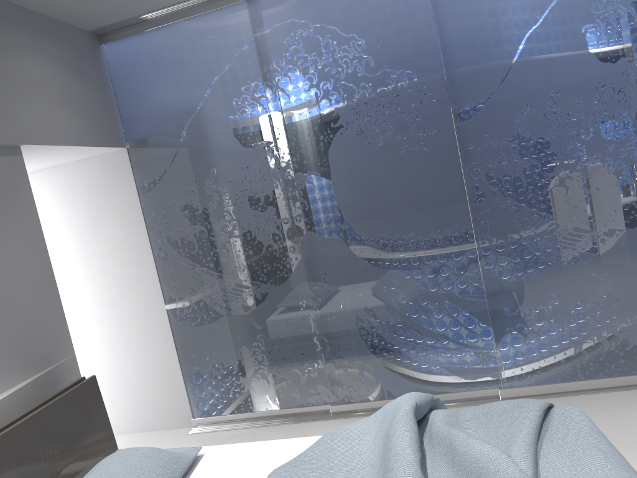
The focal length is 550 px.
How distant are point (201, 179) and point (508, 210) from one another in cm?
191

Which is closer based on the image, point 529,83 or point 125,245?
point 529,83

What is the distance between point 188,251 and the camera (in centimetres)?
369

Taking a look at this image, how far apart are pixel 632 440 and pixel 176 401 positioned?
9.25ft

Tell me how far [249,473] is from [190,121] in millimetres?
2227

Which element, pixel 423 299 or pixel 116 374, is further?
pixel 116 374

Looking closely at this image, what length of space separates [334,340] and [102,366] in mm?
1766

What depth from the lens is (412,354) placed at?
135 inches

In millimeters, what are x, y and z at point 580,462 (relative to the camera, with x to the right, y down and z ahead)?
(844, 722, 1780)

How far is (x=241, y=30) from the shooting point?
3389mm

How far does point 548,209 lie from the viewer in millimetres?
3106

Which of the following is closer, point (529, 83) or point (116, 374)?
point (529, 83)

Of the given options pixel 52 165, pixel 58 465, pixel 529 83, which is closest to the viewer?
pixel 58 465

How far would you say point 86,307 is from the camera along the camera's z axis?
3961 mm

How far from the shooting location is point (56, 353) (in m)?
2.77

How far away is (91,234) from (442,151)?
2.46 meters

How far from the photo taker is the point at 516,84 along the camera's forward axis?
10.00 feet

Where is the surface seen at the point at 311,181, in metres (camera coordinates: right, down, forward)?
(-0.04, -0.36, 3.41)

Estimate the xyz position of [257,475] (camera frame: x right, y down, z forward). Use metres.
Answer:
(-0.24, 0.94, 2.20)

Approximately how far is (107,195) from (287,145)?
1347 millimetres

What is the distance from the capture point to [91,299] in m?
3.94

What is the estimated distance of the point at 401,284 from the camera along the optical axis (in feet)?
11.1

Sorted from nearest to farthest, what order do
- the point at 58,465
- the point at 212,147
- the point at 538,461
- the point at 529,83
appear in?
1. the point at 538,461
2. the point at 58,465
3. the point at 529,83
4. the point at 212,147
